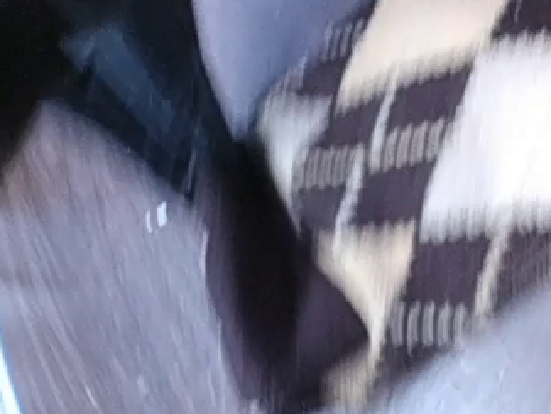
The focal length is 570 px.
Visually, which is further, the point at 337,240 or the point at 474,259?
the point at 337,240

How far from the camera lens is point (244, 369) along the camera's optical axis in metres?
0.13

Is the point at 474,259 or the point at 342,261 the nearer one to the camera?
the point at 474,259

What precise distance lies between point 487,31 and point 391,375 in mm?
71

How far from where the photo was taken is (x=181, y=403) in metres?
0.15

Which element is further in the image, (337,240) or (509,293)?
(337,240)

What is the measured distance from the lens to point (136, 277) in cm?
17.4

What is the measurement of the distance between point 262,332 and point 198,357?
0.099 ft

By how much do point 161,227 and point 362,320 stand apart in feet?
0.26

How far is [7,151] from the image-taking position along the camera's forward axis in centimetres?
29.1

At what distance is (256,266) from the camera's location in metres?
0.13

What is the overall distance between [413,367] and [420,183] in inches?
1.39

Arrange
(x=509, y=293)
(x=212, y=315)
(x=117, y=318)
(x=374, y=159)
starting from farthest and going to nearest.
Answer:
1. (x=117, y=318)
2. (x=212, y=315)
3. (x=374, y=159)
4. (x=509, y=293)

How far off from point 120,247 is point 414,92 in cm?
11.2

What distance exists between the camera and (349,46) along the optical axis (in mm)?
131

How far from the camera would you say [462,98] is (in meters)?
0.10

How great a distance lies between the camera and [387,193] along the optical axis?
0.369 ft

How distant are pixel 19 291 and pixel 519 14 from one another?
0.752 feet

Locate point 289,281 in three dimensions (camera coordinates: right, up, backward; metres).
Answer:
(0.003, -0.016, -0.127)

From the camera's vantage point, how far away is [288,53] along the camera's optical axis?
14.6 centimetres

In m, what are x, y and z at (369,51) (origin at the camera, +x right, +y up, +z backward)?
(0.020, 0.035, -0.124)

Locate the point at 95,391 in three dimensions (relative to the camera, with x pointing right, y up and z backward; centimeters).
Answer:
(-6.3, -6.0, -18.2)

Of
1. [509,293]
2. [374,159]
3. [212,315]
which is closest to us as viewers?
[509,293]
